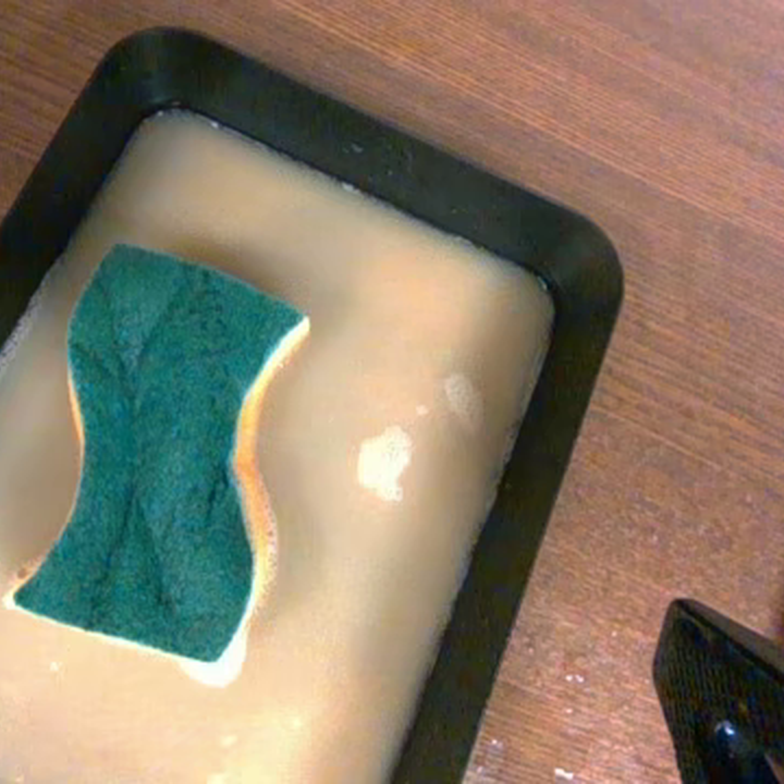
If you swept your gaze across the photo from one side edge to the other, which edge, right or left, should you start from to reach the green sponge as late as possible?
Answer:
right
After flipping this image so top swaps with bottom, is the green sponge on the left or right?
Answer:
left
